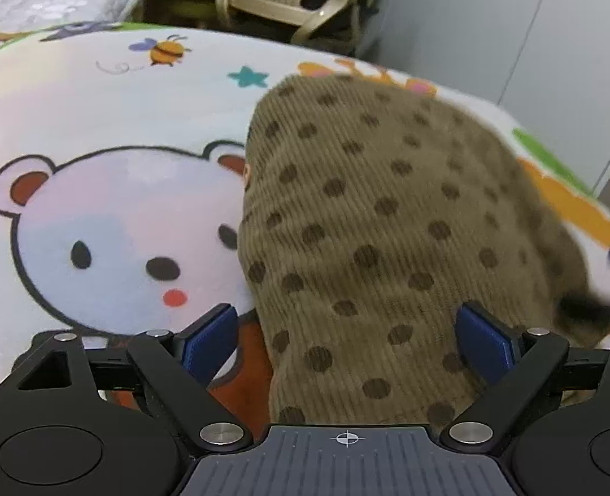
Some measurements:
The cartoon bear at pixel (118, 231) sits 23.3 centimeters from the camera.
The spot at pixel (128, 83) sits 35.8 centimeters from the camera.
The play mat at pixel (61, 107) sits 30.9 centimeters from the camera.
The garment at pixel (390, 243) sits 15.1 centimeters from the camera.
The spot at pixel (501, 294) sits 14.7 centimeters from the camera.
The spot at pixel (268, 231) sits 16.7 centimeters from the camera.
